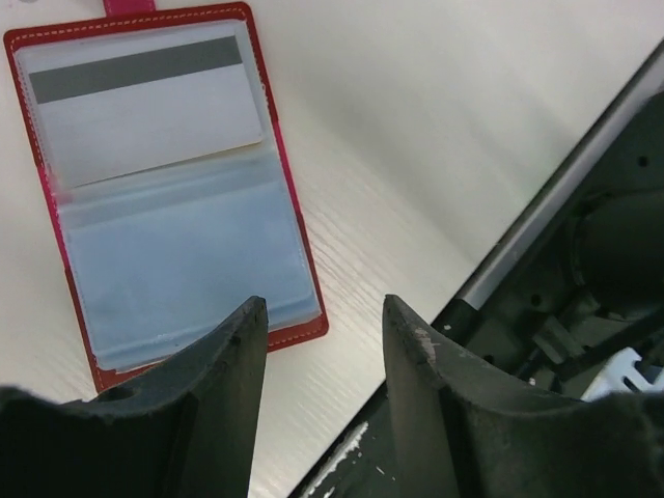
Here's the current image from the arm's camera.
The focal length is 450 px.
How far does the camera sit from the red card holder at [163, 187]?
about 18.9cm
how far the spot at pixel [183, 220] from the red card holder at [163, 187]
about 1.6cm
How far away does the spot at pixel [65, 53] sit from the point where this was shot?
about 18.5cm
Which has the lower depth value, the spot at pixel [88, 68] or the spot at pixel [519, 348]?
the spot at pixel [88, 68]
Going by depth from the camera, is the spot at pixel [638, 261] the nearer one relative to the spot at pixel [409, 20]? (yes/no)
yes
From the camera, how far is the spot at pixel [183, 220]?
about 19.0cm
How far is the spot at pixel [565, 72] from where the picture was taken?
about 24.4cm
